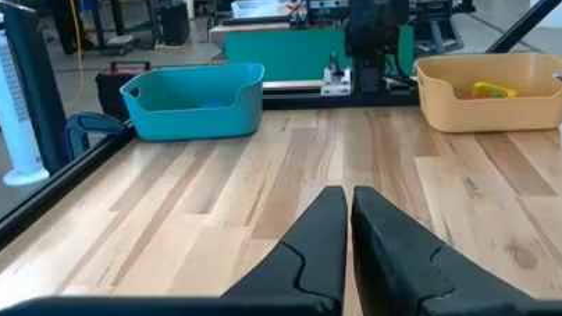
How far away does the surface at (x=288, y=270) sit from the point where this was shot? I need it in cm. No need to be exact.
7cm.
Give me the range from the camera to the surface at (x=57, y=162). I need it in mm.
2221mm.
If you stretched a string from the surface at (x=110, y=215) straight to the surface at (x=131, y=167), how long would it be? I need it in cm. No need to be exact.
12cm.
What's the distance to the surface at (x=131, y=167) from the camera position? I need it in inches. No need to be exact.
24in.
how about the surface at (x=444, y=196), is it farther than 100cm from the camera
No.
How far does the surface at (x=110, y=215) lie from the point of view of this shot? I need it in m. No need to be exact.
0.50m.
